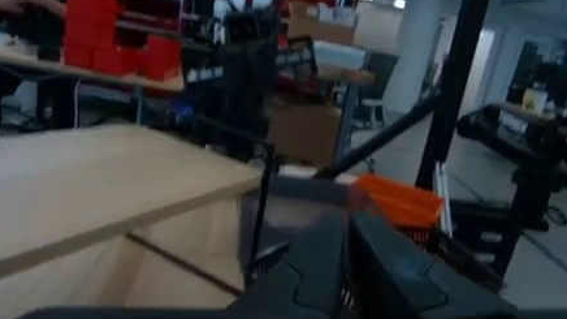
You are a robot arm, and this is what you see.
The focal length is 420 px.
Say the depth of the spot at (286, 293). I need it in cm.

6.3 cm or so.

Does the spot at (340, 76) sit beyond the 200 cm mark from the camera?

yep

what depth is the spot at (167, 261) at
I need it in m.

Close to 0.487 m.

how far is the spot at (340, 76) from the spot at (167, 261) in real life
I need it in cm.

It's about 203.3 cm.

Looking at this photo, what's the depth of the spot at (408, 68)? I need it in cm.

Close to 484.5 cm.

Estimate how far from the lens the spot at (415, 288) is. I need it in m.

Looks like 0.064 m.

